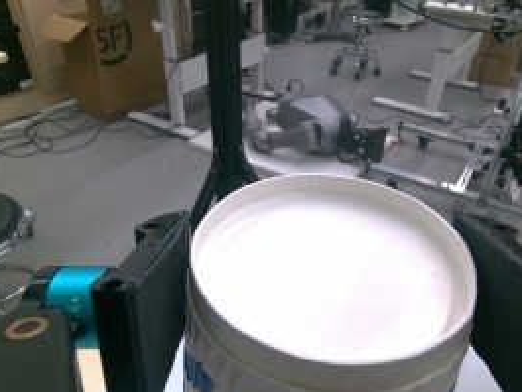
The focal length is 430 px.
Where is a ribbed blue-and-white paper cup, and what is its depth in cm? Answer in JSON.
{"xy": [331, 290], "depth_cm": 8.6}
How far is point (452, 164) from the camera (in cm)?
221.3
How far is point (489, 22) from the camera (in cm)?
130.3
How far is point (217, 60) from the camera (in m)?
1.24
